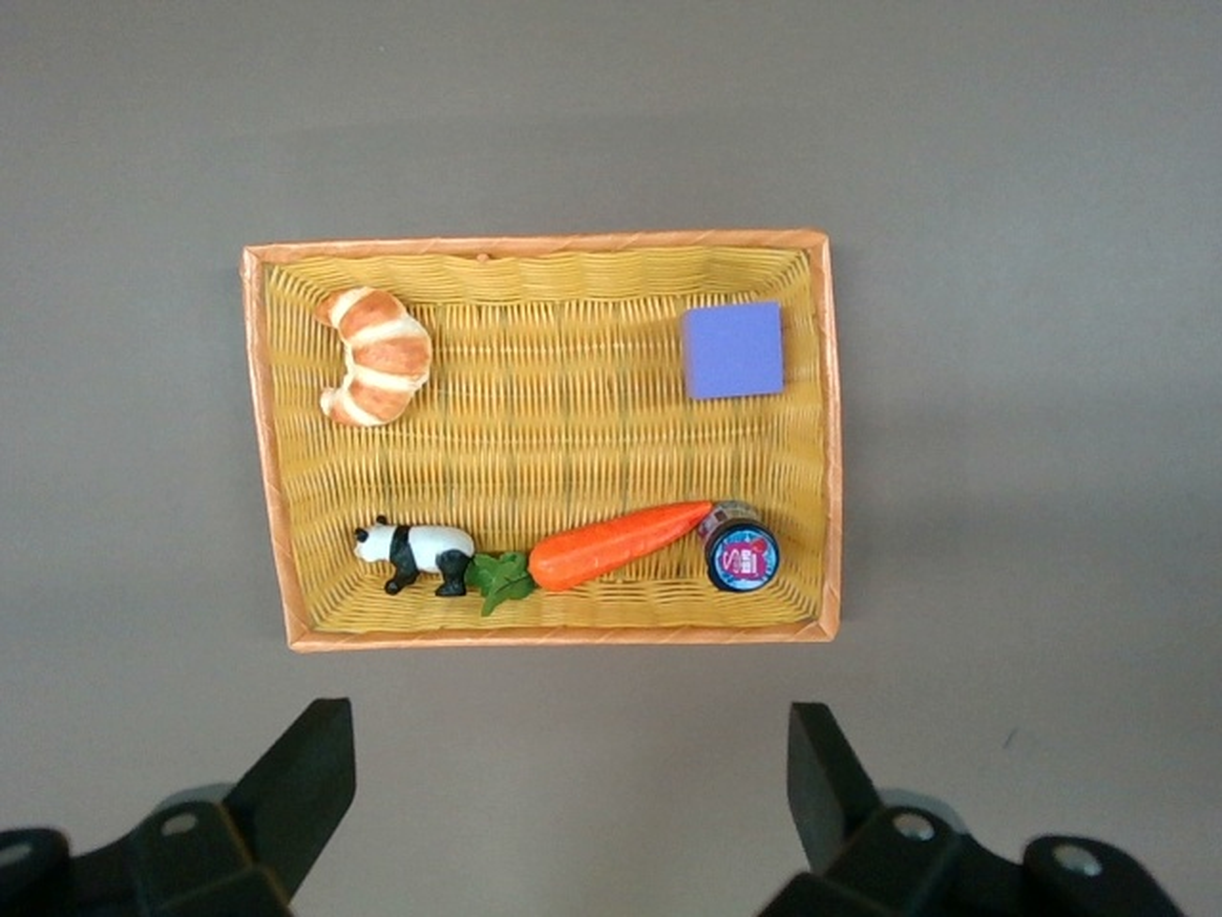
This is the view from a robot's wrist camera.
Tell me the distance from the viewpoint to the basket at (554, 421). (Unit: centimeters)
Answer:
56
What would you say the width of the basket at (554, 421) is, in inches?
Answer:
11
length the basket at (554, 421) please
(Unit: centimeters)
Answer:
40
